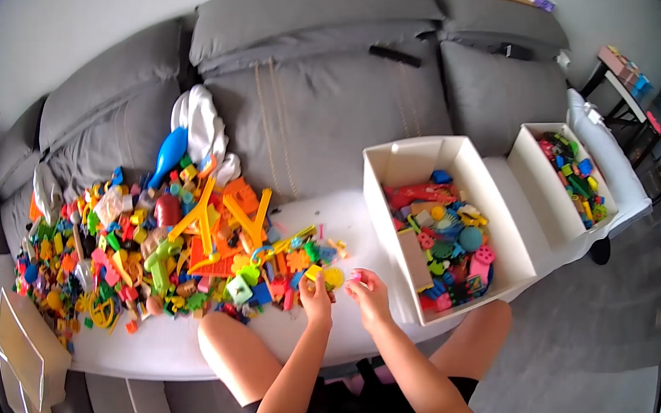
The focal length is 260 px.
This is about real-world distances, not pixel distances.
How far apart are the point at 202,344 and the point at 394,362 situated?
0.422m

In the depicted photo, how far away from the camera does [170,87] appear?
0.607m

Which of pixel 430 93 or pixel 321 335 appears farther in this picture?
pixel 430 93

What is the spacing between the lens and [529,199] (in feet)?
2.343

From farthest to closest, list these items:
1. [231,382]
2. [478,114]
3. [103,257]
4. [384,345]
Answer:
[478,114] → [103,257] → [231,382] → [384,345]

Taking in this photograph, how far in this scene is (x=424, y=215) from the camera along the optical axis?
0.632m

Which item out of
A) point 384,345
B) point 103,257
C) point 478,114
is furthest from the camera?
point 478,114

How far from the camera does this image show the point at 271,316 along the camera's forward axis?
583mm

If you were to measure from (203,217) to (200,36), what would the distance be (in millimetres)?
512

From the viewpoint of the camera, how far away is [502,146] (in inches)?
30.08

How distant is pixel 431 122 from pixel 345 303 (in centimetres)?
55.0

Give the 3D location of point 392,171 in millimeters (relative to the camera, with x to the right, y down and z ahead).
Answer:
(164, -94, 684)

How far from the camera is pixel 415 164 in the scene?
670 millimetres

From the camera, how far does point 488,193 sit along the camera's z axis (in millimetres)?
567

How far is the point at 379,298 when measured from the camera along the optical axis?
0.453m

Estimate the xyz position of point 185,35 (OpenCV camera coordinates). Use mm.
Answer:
(-448, -533, 594)

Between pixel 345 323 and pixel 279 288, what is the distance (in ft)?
0.580

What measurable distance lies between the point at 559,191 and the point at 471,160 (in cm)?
30.8

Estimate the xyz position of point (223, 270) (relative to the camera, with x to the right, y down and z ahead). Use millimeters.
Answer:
(-269, 159, 609)

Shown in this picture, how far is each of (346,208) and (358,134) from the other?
20.7 centimetres

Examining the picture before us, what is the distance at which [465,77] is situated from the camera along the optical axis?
73.4cm

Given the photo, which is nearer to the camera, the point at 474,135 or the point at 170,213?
the point at 170,213
